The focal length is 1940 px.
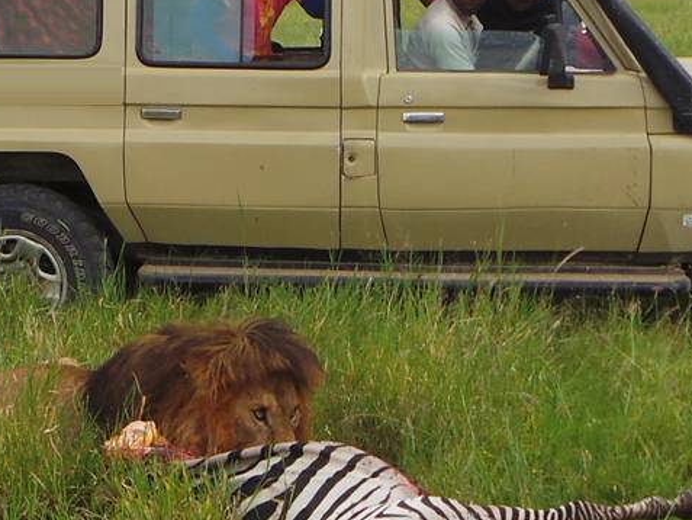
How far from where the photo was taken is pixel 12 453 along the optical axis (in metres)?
5.00

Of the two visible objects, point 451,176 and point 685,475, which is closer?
point 685,475

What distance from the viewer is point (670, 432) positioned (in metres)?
5.49

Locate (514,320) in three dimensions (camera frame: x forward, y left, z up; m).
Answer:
(6.44, -0.56, -0.20)

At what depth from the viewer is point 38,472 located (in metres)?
4.97

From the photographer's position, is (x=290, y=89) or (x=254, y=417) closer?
(x=254, y=417)

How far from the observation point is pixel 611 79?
267 inches

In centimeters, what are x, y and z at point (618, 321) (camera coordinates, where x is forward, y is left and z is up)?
(672, -94, -21)

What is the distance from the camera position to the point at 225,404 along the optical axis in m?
5.02

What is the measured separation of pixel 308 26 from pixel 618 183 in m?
1.25

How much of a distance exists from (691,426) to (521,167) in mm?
1532

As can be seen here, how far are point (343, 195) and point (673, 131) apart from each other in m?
1.18

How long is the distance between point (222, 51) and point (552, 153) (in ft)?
3.98

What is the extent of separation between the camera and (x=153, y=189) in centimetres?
682

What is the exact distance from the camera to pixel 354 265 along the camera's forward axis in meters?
6.88

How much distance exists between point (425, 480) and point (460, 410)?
0.42m

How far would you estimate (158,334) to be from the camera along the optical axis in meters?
5.25

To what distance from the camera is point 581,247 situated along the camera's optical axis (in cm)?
690

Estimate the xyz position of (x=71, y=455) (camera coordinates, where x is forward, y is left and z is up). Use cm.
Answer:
(505, 71, -50)

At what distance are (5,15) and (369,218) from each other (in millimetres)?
1478
